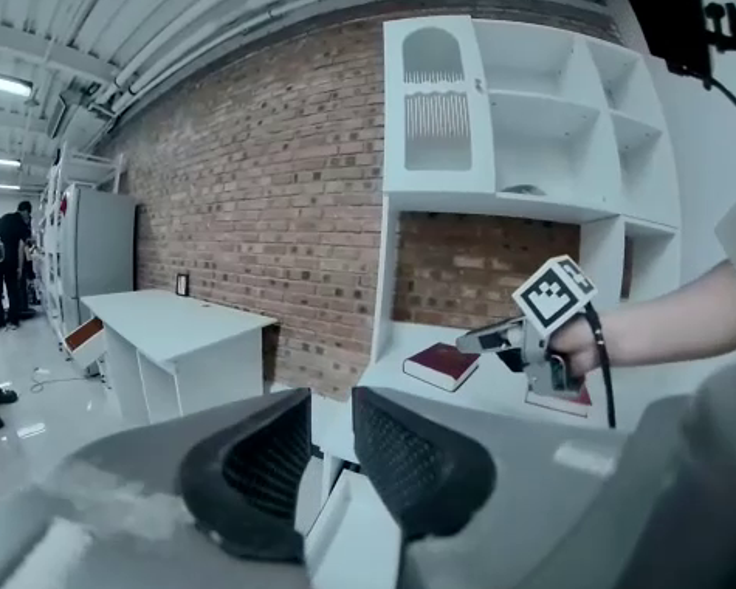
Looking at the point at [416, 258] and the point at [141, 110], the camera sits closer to the point at [416, 258].
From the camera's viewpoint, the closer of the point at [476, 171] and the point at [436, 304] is the point at [476, 171].
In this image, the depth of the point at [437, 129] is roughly 0.555 meters.
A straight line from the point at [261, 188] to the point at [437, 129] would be 0.880 meters long.
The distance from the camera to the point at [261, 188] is 1.026 meters.
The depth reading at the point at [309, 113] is 0.904 meters.
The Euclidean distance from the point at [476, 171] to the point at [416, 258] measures 0.427 meters.
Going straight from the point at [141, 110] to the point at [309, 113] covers 2.006 meters.
